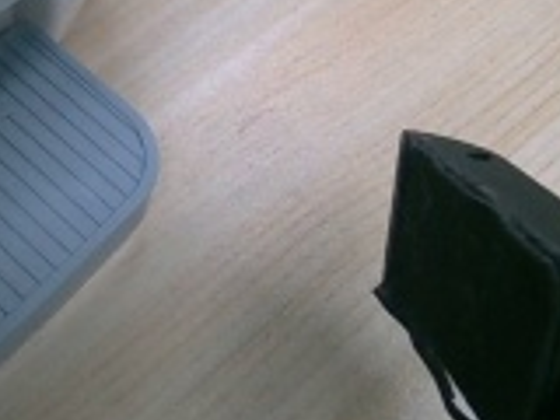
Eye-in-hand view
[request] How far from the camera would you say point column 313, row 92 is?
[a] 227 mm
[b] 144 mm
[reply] [b]
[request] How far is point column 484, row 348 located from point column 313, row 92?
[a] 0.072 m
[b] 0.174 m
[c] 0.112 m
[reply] [a]
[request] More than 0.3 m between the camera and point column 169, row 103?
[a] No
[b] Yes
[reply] [a]
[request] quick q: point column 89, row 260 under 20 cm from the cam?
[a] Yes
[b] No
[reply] [a]
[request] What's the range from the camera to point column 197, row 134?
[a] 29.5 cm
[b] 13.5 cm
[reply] [b]
